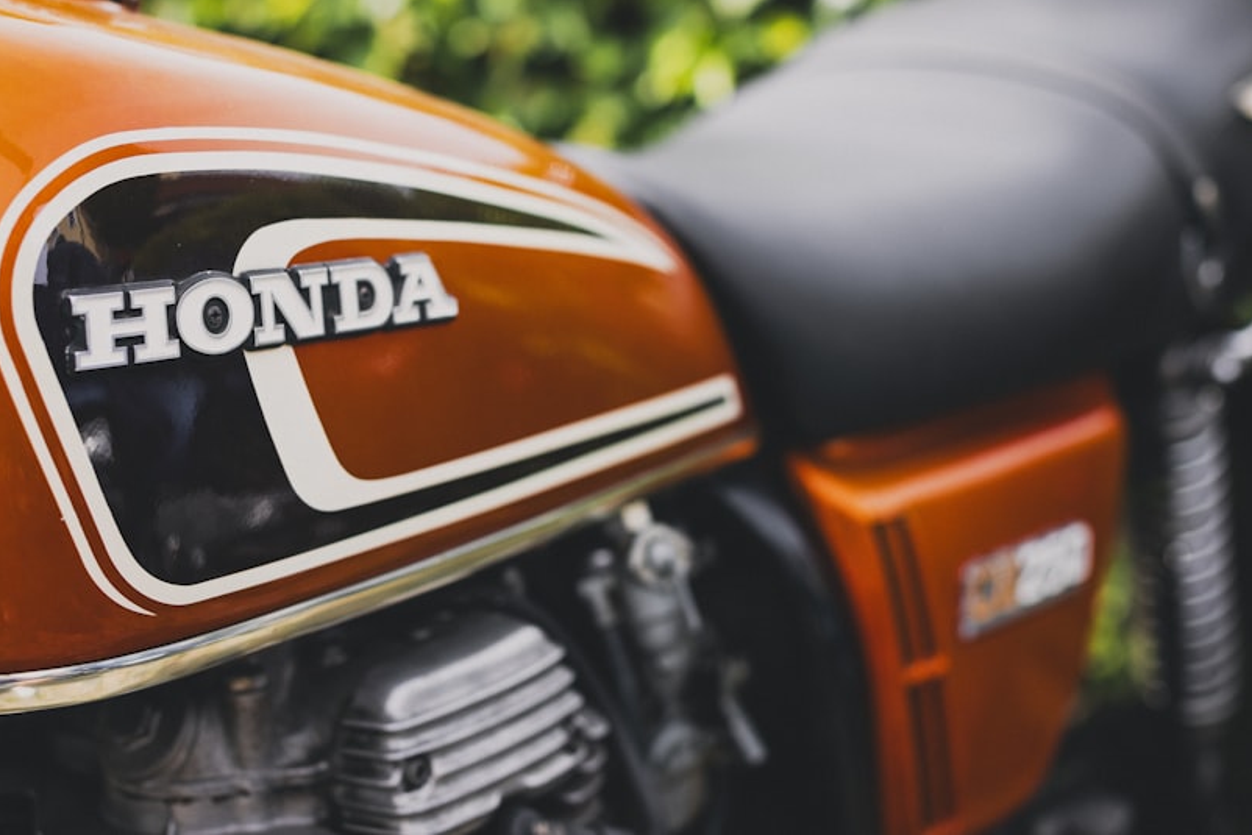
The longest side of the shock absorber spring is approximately 19 cm.
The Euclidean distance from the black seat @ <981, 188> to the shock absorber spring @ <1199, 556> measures 30 cm.
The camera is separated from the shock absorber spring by 127 cm.
